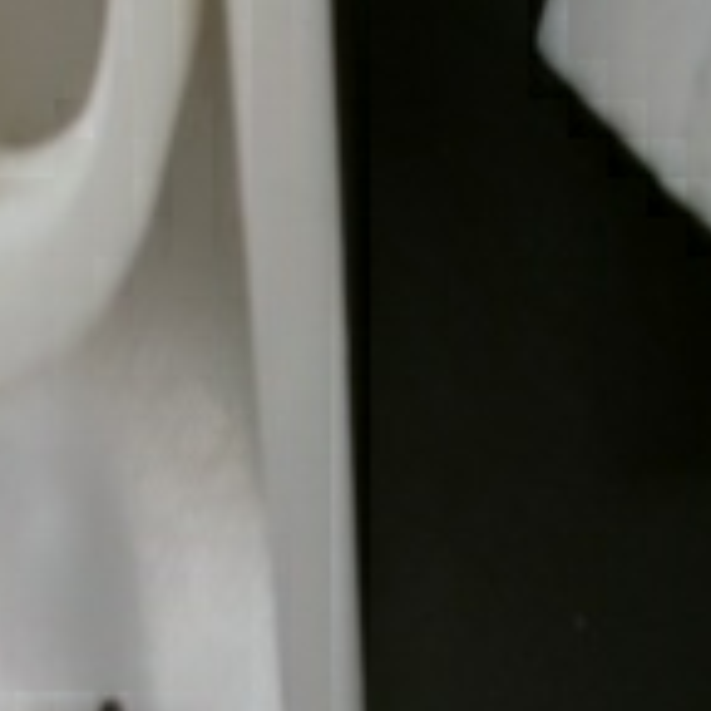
Query: How far are pixel (422, 303) and pixel (51, 698) from each other, in millimeters? Answer in JSON.
Result: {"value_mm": 50}
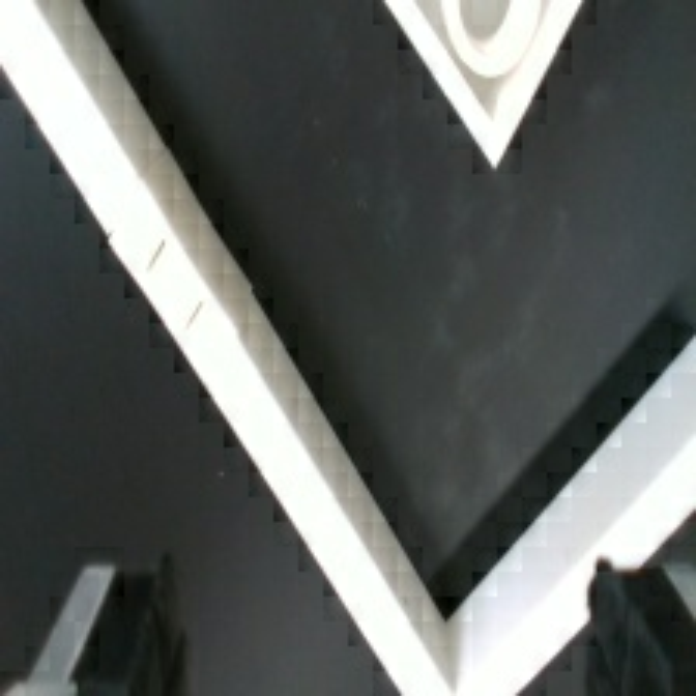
Query: How far are pixel (626, 38) and pixel (520, 94) from each other, in millimeters? Answer in JSON.
Result: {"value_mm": 61}
